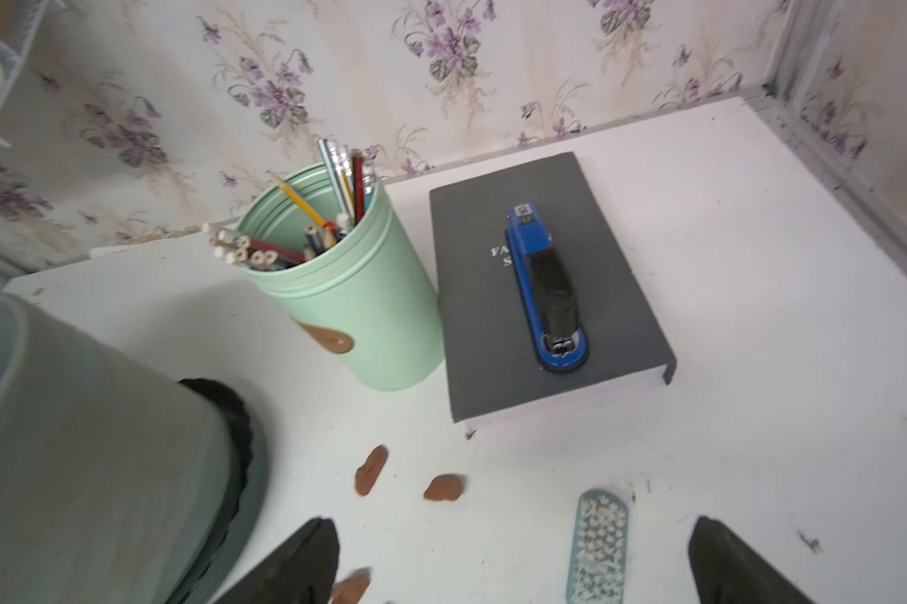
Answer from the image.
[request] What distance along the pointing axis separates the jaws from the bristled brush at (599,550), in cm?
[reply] The bristled brush at (599,550) is 10.1 cm ahead.
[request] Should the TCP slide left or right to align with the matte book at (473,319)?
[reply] It's left for the matte book at (473,319).
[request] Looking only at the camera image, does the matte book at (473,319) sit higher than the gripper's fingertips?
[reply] Yes.
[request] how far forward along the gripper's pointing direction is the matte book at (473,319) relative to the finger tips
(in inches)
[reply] Around 8.9 in to go.
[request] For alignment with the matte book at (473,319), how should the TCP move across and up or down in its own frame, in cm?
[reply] Move 2.8 cm left and 4.9 cm down.
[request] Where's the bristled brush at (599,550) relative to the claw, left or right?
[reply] Right for the bristled brush at (599,550).
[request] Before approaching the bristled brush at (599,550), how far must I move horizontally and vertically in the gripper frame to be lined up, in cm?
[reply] You'd move 6.4 cm right and 15.0 cm down.
